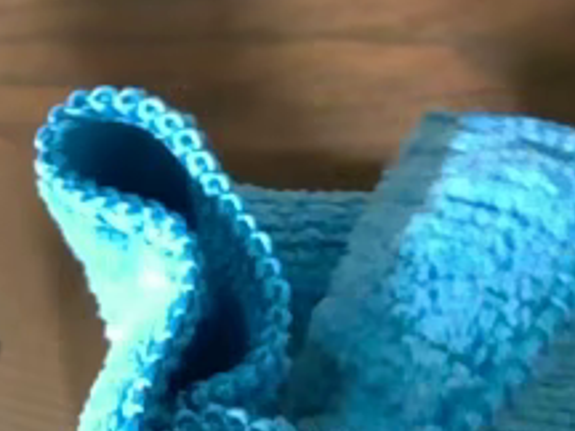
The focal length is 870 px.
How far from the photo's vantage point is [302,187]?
22.2 cm

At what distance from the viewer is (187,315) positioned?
3.72 inches

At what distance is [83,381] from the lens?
25.8 centimetres

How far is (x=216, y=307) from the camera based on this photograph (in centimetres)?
10.2

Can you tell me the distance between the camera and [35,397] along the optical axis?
270mm

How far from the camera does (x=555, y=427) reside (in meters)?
0.157

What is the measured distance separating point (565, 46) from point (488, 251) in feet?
0.280

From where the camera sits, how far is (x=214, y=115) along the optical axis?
243 millimetres

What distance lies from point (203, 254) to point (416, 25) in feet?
0.420

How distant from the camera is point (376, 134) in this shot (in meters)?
0.214

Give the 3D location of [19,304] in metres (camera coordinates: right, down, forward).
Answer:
(-0.090, 0.030, 0.280)

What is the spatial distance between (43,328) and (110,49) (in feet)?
0.304

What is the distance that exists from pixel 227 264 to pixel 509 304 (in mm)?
39

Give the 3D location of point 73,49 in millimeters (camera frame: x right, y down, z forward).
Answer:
(-72, -56, 282)

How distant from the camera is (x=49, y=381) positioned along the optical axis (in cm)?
26.8

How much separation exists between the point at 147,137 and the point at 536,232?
5.3 cm

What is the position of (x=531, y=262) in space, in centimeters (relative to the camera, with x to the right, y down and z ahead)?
(3.1, 0.6, 11.9)
